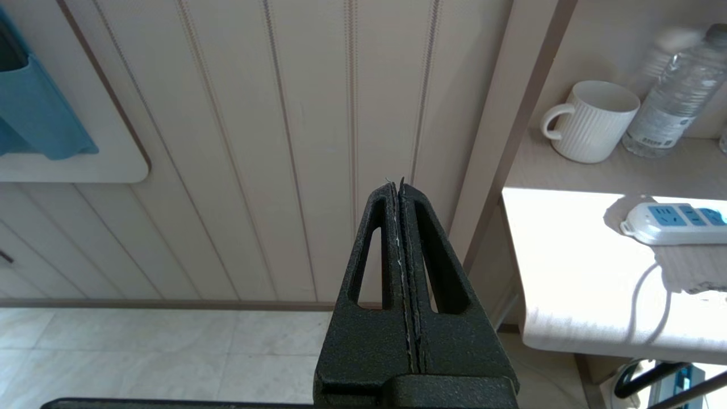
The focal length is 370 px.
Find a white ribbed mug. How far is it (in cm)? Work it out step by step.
Position in the image: (599, 108)
Edges: (563, 155), (611, 83)
Size in pixels = √((611 − 563)² + (155 − 83)²) = 87 px
Real size ≈ 11.8 cm
Depth = focal length × real size ÷ size in pixels = 370 × 11.8 ÷ 87 = 50.2 cm
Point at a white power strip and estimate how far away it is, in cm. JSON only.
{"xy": [660, 223], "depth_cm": 44.1}
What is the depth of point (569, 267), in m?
0.422
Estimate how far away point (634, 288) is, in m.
0.403
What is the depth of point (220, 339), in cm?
105.7
